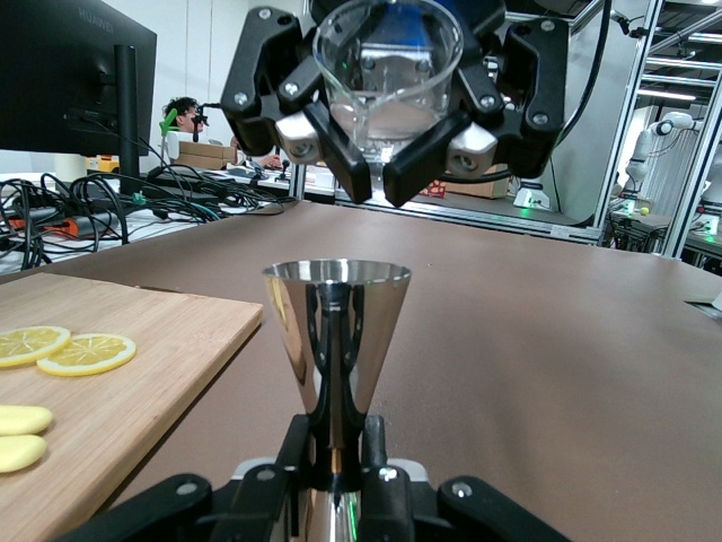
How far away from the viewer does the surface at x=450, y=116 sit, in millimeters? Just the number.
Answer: 204
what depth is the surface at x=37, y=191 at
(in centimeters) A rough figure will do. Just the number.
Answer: 72
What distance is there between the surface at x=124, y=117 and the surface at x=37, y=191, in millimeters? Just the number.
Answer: 305
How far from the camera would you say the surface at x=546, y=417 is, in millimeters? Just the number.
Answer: 341
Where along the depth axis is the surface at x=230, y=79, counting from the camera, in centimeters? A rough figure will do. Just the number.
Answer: 22
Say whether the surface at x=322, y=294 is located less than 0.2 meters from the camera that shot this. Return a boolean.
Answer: true
